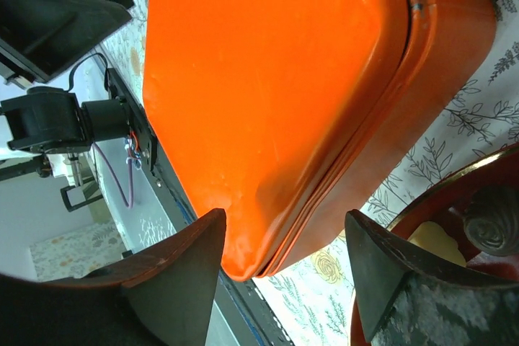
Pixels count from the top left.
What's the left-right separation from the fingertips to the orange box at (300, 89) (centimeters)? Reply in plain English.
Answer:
With respect to the gripper tips, the lateral displacement of the orange box is 0.6 centimeters to the right.
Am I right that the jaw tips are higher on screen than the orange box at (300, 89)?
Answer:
No.
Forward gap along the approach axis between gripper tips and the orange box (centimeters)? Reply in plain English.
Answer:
The gripper's remaining advance to be level with the orange box is 2.1 centimeters.
